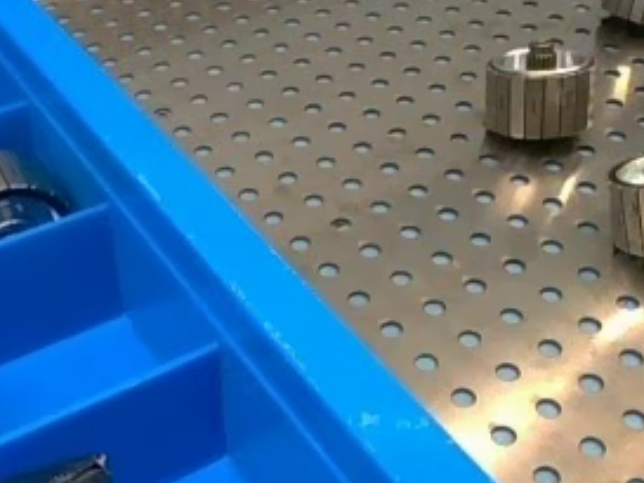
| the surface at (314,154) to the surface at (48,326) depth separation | 3.5 inches |
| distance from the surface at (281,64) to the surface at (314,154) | 2.1 inches |
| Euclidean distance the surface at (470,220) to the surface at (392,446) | 6.2 inches |
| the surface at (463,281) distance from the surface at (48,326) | 4.5 inches |
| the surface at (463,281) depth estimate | 10.5 inches |
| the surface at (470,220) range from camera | 11.3 inches |
